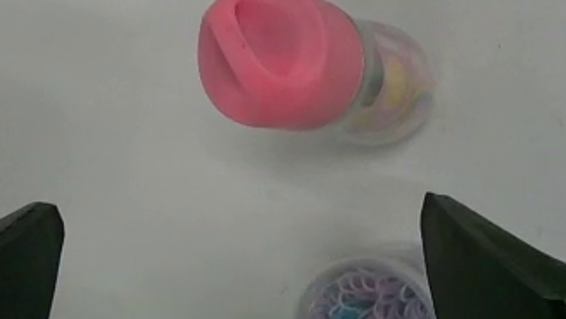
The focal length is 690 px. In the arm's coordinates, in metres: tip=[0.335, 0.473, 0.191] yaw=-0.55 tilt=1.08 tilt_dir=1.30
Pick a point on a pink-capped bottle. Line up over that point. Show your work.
Pink-capped bottle: pixel (285, 61)
Spot straight below the gripper: (426, 215)
Error right in the image ≈ -0.004 m
Error up in the image ≈ 0.041 m
Image right, in the arm's axes = (cos(yaw), sin(yaw)) = (cos(-0.55), sin(-0.55)) = (0.853, -0.523)
Image up, in the arm's axes = (-sin(yaw), cos(yaw)) = (0.523, 0.853)
Move = error right × image right + error up × image up = -0.004 × (0.853, -0.523) + 0.041 × (0.523, 0.853) = (0.018, 0.037) m
Target = tip + move = (0.335, 0.473) + (0.018, 0.037) = (0.353, 0.510) m
Length of the move = √(0.018² + 0.037²) = 0.041 m
Lined up before moving (within 0.02 m)? 0.041 ≥ 0.02, so no
